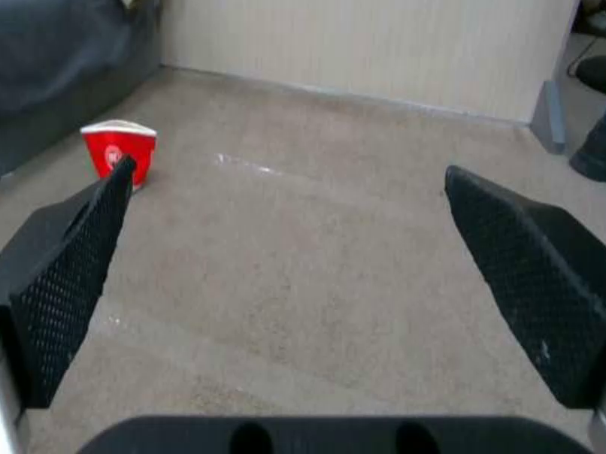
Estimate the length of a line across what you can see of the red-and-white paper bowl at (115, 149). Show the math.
True span ~ 13.3 cm
Endpoints: (85, 140), (151, 160)
Span in the image = sqrt((151 - 85)**2 + (160 - 140)**2) = 69 px
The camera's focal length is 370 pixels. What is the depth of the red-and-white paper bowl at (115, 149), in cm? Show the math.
Depth = focal length * true span / span in the image = 370 * 13.3 / 69 = 71.3 cm
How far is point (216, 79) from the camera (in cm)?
122.5
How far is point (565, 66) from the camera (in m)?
1.425
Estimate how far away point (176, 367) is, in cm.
48.0
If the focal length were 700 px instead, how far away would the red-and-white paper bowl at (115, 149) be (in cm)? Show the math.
Depth = focal length * true span / span in the image = 700 * 13.3 / 69 = 134.9 cm
